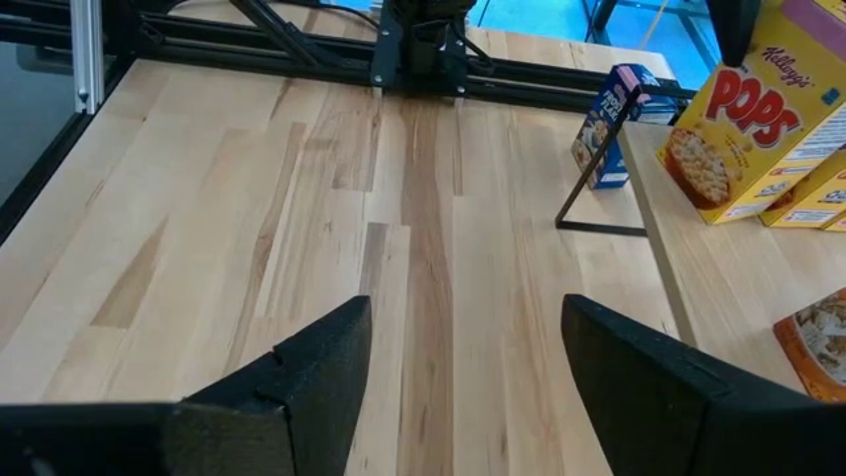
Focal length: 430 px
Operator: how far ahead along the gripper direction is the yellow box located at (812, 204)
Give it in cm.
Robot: 17.7
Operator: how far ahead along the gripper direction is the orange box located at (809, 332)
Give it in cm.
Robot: 10.5
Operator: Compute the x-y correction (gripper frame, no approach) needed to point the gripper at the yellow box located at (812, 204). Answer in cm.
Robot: 24.2 right; 2.3 down
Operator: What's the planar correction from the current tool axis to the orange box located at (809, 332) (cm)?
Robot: 19.8 right; 7.6 down
